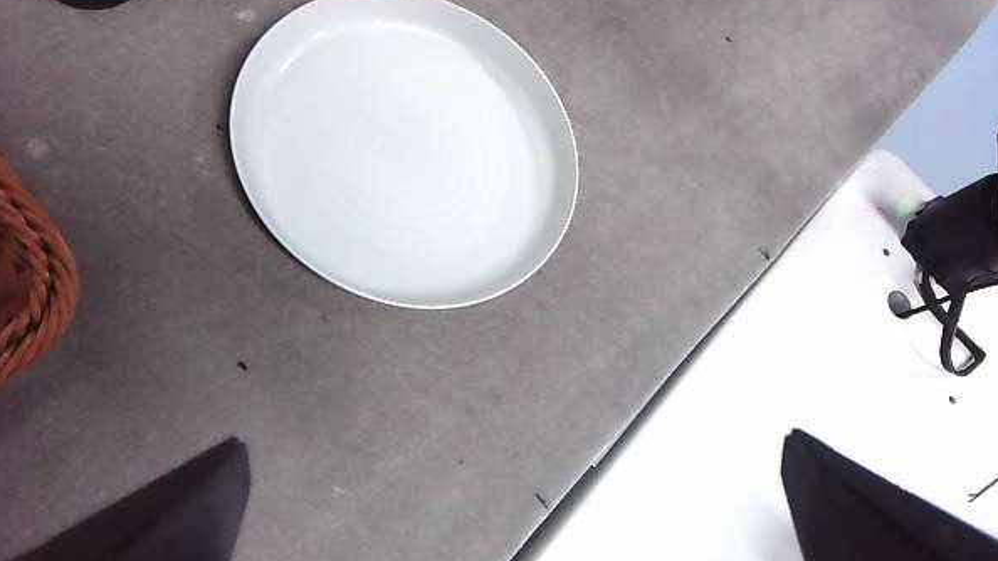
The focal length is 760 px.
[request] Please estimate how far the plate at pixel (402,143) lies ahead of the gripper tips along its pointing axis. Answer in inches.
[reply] 12 inches
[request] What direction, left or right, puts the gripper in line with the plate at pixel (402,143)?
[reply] left
